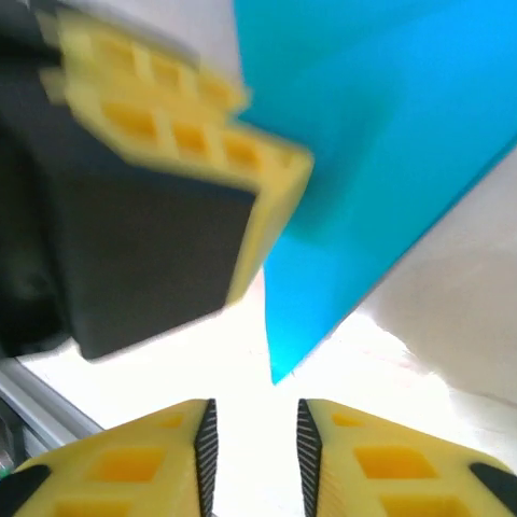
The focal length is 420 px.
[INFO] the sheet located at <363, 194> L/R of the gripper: right
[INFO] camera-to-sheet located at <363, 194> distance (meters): 0.105
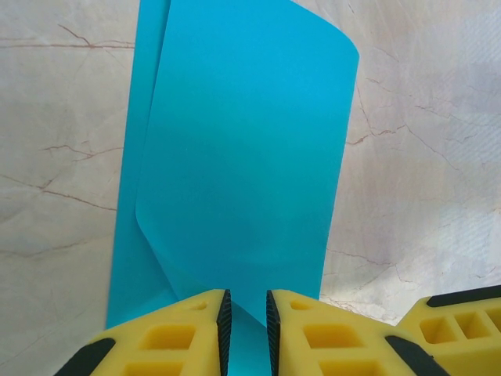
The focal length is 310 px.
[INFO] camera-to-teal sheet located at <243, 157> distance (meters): 0.114
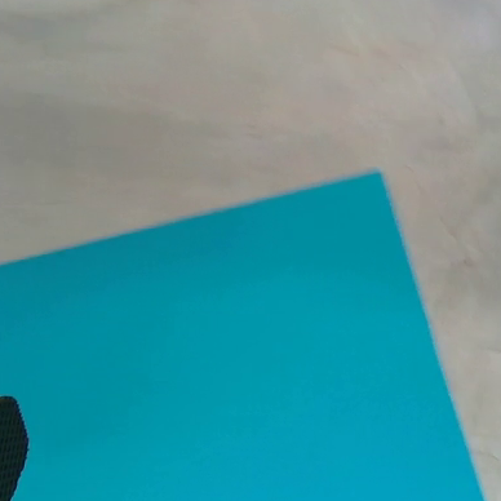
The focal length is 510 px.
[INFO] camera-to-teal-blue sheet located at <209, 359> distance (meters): 0.200
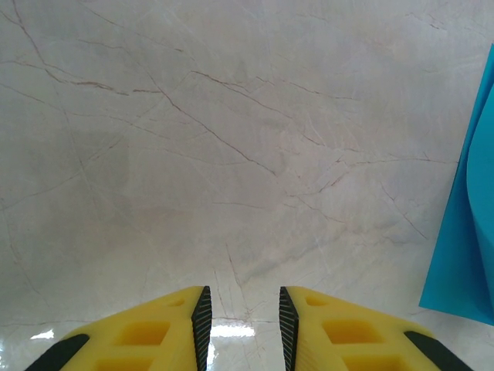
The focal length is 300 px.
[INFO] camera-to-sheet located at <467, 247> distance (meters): 0.212
